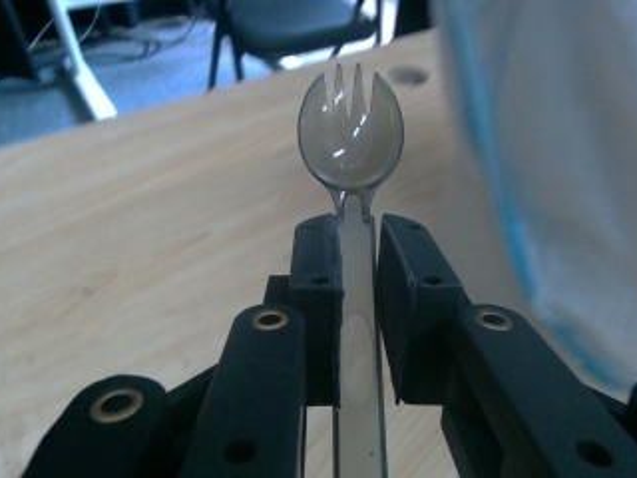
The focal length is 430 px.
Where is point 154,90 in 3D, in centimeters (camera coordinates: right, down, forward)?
(-62.1, -56.0, 162.3)

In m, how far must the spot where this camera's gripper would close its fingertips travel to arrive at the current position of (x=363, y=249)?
0.005

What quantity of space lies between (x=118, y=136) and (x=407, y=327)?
0.40 metres

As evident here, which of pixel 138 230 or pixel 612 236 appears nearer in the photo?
pixel 612 236

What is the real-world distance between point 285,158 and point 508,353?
35.2 cm

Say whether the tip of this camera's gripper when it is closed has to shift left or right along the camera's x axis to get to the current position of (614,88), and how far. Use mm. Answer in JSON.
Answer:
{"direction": "right", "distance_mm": 97}

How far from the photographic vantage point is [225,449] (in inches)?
1.91

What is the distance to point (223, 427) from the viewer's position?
0.168ft

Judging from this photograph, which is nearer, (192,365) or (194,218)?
(192,365)

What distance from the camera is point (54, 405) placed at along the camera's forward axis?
236 millimetres

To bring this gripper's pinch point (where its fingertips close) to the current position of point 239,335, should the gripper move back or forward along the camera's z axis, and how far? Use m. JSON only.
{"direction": "back", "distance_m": 0.044}

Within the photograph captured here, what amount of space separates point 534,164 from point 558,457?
0.17m

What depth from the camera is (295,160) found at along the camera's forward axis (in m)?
0.40

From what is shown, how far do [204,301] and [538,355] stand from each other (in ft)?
0.82

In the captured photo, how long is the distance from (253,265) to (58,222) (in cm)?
15.7

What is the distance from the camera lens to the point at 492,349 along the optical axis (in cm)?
6.5

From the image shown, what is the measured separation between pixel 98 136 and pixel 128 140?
0.03 metres

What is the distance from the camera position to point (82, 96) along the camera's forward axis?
5.120ft

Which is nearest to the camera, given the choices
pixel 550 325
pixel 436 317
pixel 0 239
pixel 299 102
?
pixel 436 317

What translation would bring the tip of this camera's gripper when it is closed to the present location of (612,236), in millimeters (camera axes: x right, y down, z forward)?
(113, -3, 67)

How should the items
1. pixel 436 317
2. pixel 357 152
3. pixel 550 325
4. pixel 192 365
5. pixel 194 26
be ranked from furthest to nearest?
pixel 194 26 → pixel 192 365 → pixel 550 325 → pixel 357 152 → pixel 436 317

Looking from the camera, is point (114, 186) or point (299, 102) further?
point (299, 102)

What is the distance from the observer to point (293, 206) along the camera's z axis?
355 mm

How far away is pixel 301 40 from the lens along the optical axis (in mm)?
1005

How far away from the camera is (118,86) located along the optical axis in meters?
1.63

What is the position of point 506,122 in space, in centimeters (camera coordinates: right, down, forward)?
(8.7, -5.4, 20.0)

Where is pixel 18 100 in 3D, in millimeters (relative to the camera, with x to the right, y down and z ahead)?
(-1087, -502, 1549)
